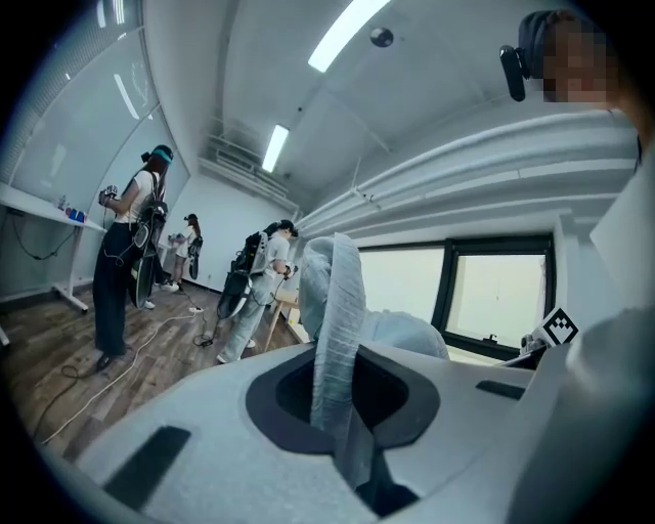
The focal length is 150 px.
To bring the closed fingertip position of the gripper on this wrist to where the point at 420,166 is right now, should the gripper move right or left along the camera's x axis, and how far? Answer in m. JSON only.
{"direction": "right", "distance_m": 0.608}

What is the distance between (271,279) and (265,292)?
0.138m

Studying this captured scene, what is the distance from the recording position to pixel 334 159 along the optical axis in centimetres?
258.6

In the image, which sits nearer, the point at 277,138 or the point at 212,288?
the point at 277,138

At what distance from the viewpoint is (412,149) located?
5.039 feet

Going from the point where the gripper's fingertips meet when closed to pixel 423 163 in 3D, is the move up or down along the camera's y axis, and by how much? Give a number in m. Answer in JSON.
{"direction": "up", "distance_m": 0.734}

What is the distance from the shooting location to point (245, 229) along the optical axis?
3.426 meters

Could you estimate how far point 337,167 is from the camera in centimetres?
277.2

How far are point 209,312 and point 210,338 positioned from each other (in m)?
0.849

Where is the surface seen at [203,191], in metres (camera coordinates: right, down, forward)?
(-3.064, -1.671, 2.855)

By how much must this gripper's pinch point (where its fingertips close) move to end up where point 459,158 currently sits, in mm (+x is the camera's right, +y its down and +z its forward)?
(844, -758, 642)

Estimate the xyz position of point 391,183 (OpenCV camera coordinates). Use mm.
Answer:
(545, -729, 1296)

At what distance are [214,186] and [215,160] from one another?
2.124 feet

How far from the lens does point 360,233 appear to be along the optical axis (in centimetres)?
206.3

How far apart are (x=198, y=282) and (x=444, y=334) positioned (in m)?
4.410

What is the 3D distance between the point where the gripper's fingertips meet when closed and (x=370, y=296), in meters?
1.961

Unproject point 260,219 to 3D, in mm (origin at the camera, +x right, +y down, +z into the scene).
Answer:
(-1810, -1076, 3614)

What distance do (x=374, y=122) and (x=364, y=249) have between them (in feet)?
6.072

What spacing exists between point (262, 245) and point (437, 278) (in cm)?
172.1

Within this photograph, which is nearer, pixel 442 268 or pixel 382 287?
pixel 442 268

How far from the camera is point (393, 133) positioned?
1.719 m

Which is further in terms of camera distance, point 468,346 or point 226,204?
point 226,204

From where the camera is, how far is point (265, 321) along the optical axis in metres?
2.739

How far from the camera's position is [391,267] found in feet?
6.112

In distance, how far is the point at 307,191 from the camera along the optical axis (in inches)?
150.84

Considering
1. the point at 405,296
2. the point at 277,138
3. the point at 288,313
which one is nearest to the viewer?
the point at 405,296

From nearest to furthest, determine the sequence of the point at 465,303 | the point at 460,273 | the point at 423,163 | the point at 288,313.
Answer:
the point at 423,163, the point at 465,303, the point at 460,273, the point at 288,313
